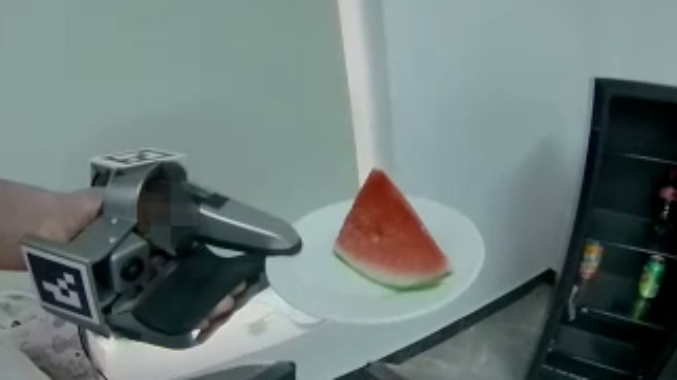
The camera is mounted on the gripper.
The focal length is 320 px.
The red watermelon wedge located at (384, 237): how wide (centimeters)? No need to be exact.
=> 6 cm
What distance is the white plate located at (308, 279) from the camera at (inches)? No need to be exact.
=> 8 in
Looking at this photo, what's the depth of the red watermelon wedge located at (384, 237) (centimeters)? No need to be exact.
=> 19 cm
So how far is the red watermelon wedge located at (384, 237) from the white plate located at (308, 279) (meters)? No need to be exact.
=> 0.06 m
